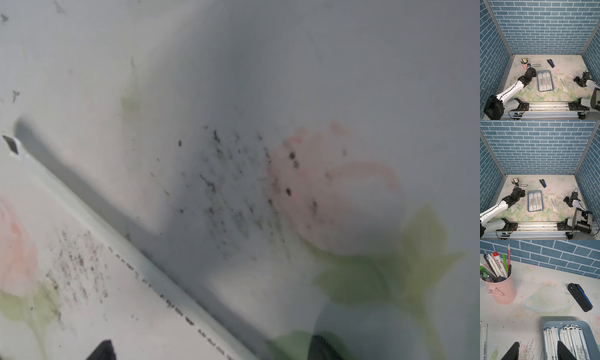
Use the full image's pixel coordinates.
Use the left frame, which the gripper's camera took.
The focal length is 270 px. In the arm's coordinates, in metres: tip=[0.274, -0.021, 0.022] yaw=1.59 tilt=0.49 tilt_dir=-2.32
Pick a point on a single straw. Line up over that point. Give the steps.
Single straw: pixel (149, 274)
Where the gripper would land: (217, 326)
Offset right in the picture ≈ -0.030 m
Offset up in the picture ≈ 0.016 m
Picture right, in the arm's axes = (cos(yaw), sin(yaw)) = (cos(1.59), sin(1.59)) = (-0.019, 1.000)
Picture up, in the arm's axes = (-sin(yaw), cos(yaw)) = (-1.000, -0.019)
Move = offset right · picture right + offset up · picture up = -0.030 · (-0.019, 1.000) + 0.016 · (-1.000, -0.019) = (-0.015, -0.030) m
Goal = tip + move = (0.274, -0.021) + (-0.015, -0.030) = (0.259, -0.051) m
Distance to move = √((-0.015)² + (-0.030)²) = 0.034 m
Already lined up (within 0.02 m)? 0.034 ≥ 0.02, so no
